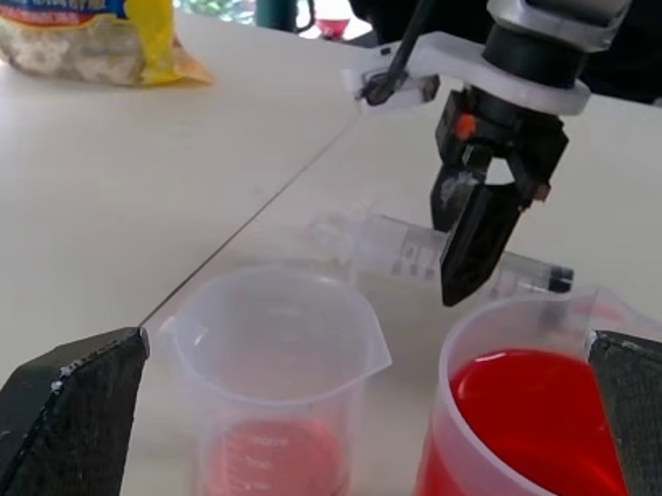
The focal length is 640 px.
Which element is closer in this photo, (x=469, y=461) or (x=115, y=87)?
(x=469, y=461)

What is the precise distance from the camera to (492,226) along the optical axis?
0.305m

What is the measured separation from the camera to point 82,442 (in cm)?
7.2

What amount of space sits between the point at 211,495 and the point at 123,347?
0.183 m

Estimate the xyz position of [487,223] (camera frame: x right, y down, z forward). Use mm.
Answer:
(72, -11, 303)

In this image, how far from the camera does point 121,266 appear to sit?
387 mm

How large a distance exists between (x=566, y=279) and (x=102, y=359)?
316 mm

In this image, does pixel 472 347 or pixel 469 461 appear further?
pixel 472 347

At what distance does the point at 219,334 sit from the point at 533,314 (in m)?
0.117

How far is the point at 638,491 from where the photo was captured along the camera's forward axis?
8.5cm

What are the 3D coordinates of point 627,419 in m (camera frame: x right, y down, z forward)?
(0.041, 0.024, 0.088)

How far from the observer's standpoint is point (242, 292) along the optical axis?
9.78 inches

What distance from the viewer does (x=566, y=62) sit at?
0.294m

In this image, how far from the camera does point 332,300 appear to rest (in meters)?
0.246

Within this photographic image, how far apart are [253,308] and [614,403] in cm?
17.5

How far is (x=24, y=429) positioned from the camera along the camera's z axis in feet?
0.208

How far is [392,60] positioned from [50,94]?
0.404 m

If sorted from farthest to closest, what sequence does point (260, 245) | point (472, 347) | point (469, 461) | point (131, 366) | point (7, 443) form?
1. point (260, 245)
2. point (472, 347)
3. point (469, 461)
4. point (131, 366)
5. point (7, 443)

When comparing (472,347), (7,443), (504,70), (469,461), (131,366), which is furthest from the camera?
(504,70)

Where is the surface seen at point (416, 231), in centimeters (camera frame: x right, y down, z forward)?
(4.7, -0.9, 36.6)

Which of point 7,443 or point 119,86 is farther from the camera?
point 119,86

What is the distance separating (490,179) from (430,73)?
6.0 cm

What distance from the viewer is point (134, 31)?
582 mm
